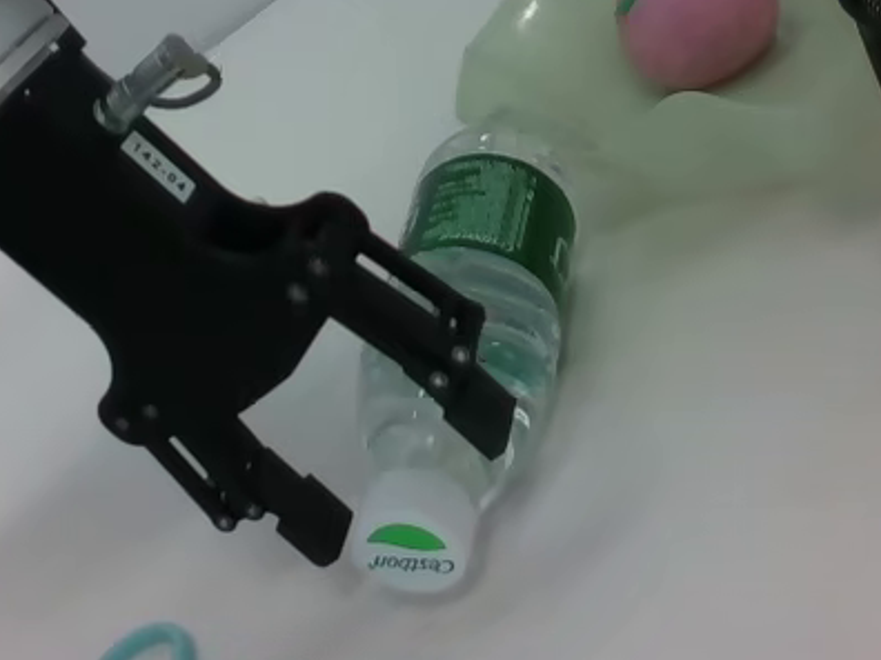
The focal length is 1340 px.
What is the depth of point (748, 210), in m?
0.464
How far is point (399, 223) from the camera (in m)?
0.584
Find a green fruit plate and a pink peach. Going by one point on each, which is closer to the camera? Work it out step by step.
Green fruit plate: pixel (733, 138), depth: about 43.7 cm
Pink peach: pixel (699, 5), depth: about 51.4 cm
Comparison: 43.7 < 51.4
Closer to the camera: green fruit plate
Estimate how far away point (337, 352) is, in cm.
51.9
